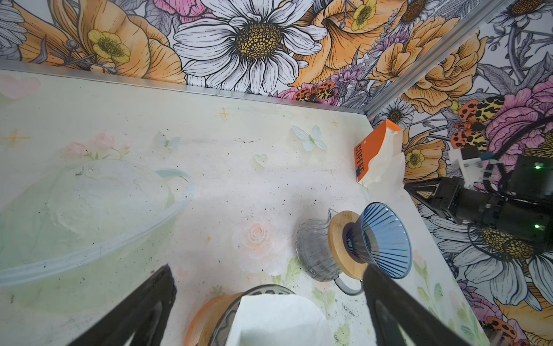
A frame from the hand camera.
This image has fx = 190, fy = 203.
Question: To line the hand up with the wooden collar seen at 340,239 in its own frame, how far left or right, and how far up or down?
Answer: right: 11.6 centimetres, down: 14.8 centimetres

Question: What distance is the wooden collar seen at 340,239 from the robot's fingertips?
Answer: 24.9 centimetres

